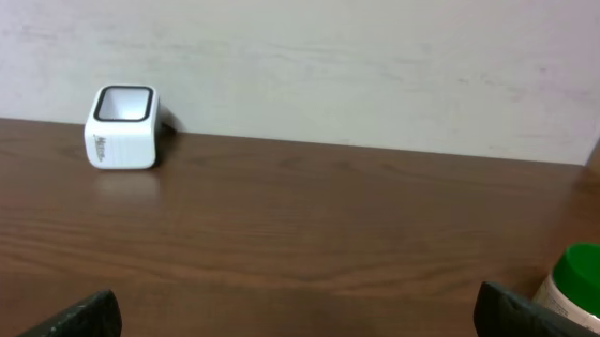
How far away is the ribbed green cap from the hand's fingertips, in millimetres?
Around 273 millimeters
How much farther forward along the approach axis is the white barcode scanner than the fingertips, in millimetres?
Around 382 millimeters
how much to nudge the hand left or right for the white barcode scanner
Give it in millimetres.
228 millimeters to the left
